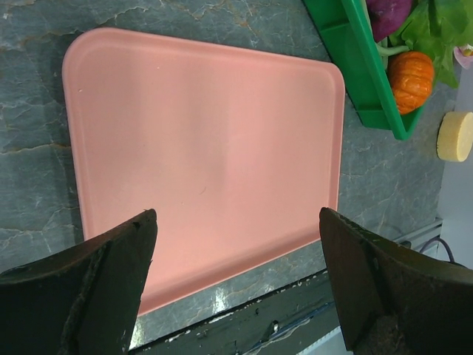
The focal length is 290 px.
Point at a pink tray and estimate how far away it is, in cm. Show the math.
Pixel: (219, 137)
Opposite edges: (189, 295), (206, 44)
Size in pixels = sqrt((206 - 189)^2 + (295 - 44)^2) = 252 px
Real size: about 22.2 cm
Distance = focal length * real size / size in pixels = 290 * 22.2 / 252 = 25.5 cm
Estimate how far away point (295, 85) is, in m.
0.32
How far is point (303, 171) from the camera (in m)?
0.35
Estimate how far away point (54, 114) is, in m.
0.19
